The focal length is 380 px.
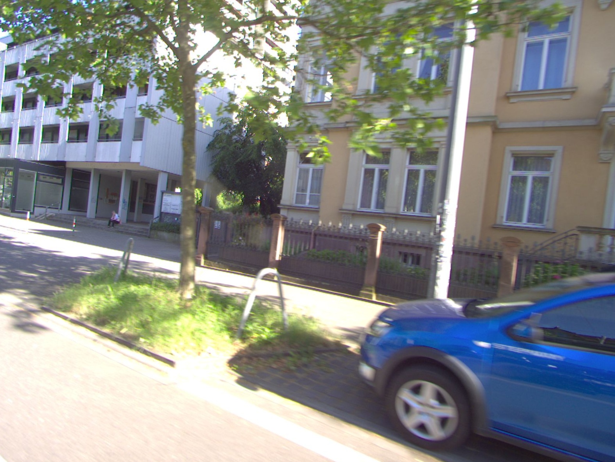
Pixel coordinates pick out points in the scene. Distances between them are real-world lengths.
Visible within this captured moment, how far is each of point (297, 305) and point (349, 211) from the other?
20.3ft

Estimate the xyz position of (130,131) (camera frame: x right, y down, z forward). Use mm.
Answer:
(-11472, -6184, 24796)

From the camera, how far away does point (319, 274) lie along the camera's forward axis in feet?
36.1

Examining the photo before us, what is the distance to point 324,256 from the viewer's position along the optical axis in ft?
36.5

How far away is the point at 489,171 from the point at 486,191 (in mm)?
600

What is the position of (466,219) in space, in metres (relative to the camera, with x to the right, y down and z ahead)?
(4.74, -0.34, 11.57)

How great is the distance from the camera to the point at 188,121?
5.80m

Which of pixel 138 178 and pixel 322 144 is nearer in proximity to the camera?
pixel 322 144

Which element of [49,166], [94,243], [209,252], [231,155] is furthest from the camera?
[49,166]

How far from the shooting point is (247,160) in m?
25.1

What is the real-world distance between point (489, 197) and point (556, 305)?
10.0m

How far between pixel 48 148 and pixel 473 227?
32.0 meters

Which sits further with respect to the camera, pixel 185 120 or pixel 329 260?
pixel 329 260

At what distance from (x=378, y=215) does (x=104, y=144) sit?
21.8 m

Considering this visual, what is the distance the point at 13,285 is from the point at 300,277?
6639 millimetres

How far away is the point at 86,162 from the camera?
27.2 metres

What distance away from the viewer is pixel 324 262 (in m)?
11.0

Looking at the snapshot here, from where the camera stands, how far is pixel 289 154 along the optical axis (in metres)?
15.2

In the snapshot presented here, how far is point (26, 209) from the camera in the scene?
1153 inches

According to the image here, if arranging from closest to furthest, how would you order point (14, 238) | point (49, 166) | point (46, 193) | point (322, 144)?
point (322, 144) < point (14, 238) < point (49, 166) < point (46, 193)

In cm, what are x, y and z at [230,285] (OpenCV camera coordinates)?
(-185, 125, 911)

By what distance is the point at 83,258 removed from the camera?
11.0m

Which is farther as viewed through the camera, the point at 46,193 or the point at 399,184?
the point at 46,193
